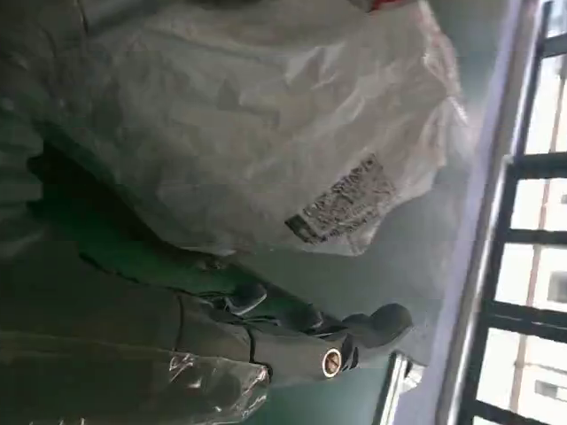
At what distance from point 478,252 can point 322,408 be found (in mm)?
2414

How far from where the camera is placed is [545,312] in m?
2.168

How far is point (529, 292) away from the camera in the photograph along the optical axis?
232.1 centimetres

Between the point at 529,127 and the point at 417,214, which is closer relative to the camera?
the point at 417,214

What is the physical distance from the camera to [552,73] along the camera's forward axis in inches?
117.08

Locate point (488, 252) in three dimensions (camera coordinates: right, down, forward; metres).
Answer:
(1.414, 0.278, 2.547)

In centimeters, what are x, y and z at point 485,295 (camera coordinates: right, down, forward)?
(135.5, 55.5, 247.0)

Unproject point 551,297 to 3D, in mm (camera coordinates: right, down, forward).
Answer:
(1636, 523, 2221)

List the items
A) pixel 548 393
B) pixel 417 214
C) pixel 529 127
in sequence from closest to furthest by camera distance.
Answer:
pixel 417 214 < pixel 548 393 < pixel 529 127

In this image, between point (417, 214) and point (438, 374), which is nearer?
point (417, 214)

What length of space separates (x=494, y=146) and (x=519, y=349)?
1486 millimetres

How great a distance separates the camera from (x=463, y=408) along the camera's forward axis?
7.281ft

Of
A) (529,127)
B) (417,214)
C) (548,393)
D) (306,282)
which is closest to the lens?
(306,282)

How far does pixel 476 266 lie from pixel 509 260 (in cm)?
26.3

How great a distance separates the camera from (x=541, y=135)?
278.7 cm

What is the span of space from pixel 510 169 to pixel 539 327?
120.4cm

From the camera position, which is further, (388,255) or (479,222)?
(479,222)

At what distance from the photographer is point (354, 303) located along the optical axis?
415mm

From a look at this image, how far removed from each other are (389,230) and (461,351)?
214.8 cm

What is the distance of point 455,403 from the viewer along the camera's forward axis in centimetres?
215.3

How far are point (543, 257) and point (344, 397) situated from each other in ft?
8.117

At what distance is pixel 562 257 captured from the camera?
7.518 feet

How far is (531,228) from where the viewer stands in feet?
8.191
